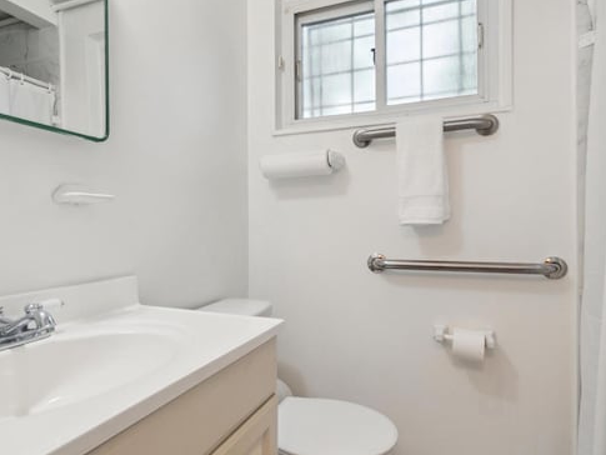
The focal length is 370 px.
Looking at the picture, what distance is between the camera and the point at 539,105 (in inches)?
51.1

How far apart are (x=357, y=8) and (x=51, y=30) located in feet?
4.09

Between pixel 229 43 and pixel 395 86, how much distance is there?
727mm

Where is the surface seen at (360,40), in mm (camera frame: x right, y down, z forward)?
(253, -821, 1664)

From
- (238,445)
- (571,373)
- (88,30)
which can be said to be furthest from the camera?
(571,373)

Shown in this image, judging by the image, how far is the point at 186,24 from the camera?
1337 millimetres

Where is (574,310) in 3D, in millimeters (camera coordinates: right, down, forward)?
(899, 277, 1223)

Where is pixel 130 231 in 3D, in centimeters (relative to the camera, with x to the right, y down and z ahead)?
(-50, 1, 106)

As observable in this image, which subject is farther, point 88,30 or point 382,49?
point 382,49

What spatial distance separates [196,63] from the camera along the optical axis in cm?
139

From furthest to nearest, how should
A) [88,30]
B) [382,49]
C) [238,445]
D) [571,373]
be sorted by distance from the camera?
[382,49], [571,373], [88,30], [238,445]

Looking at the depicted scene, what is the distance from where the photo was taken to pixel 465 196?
1.38m

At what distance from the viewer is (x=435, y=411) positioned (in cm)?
140

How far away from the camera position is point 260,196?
5.51 ft

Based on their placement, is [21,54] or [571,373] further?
[571,373]

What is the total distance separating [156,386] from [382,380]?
3.87ft

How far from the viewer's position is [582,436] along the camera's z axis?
0.97 meters

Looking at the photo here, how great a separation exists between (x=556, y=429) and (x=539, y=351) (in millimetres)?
264

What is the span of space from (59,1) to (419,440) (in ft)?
5.90

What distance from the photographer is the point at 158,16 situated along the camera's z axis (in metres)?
1.20

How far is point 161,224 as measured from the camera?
1.18 meters

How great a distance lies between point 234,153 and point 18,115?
0.88 m

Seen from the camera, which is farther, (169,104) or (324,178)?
(324,178)
